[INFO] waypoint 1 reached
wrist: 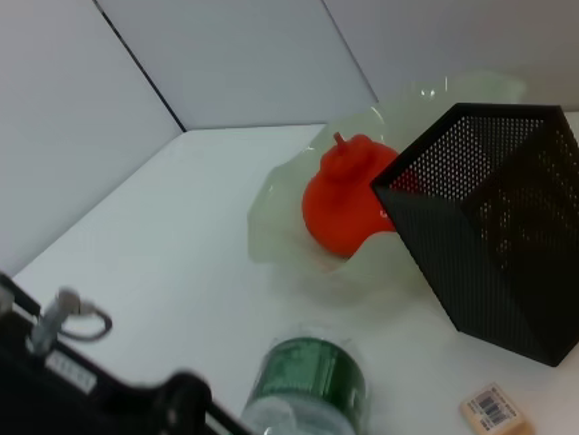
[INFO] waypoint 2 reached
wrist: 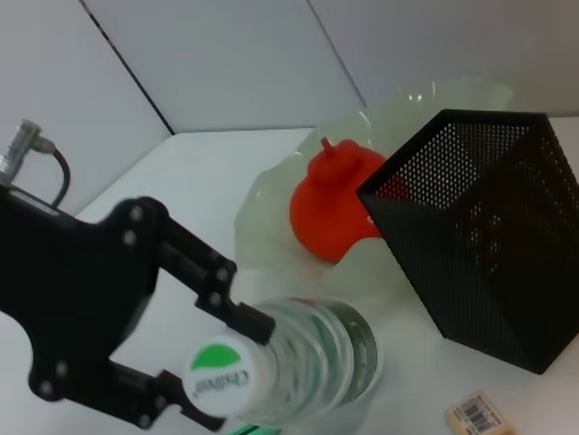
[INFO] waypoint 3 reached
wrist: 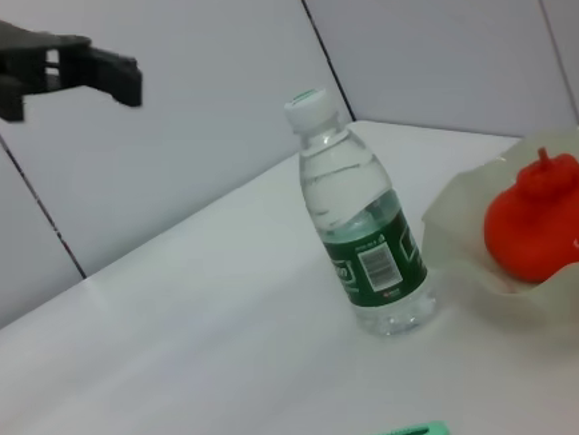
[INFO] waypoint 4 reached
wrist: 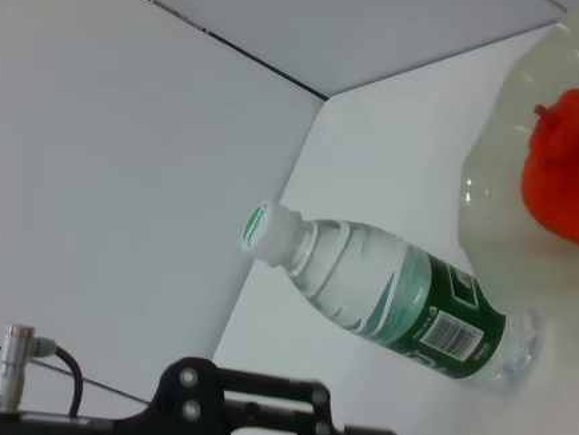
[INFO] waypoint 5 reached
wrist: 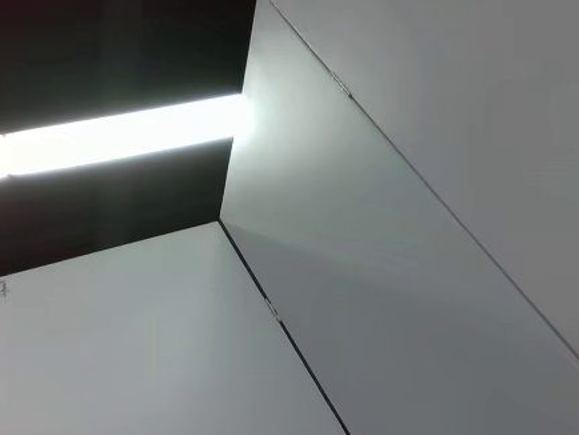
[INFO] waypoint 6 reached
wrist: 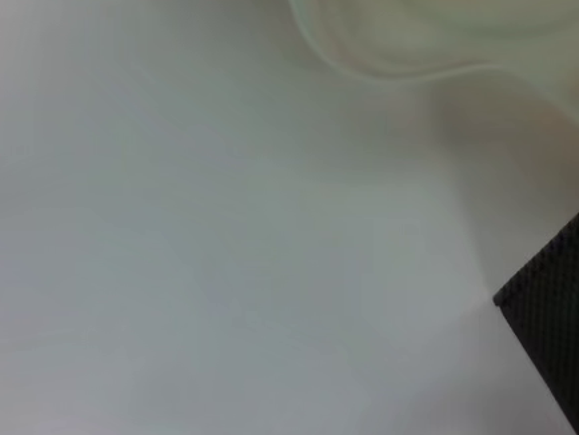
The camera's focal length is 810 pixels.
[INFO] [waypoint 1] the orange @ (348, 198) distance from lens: 57.0 cm
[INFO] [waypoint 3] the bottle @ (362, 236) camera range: 53.7 cm
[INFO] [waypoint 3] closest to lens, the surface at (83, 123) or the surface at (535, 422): the surface at (535, 422)
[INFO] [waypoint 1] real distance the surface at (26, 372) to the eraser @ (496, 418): 21.8 cm
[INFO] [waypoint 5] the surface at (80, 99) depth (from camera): 229.0 cm
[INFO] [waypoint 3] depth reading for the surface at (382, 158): 89.6 cm
